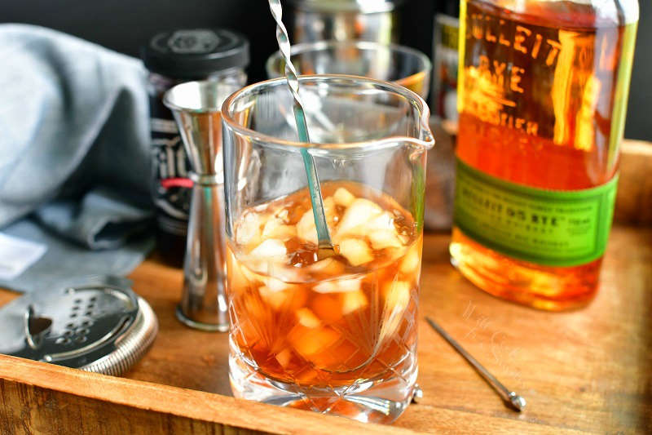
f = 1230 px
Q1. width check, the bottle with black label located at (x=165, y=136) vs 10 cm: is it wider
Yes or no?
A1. No

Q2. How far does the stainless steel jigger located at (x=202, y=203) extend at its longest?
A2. About 13 cm

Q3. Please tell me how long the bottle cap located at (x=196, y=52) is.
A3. About 6 cm

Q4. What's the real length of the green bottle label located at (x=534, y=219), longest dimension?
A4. About 8 cm

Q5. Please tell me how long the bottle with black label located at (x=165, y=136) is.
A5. About 13 cm

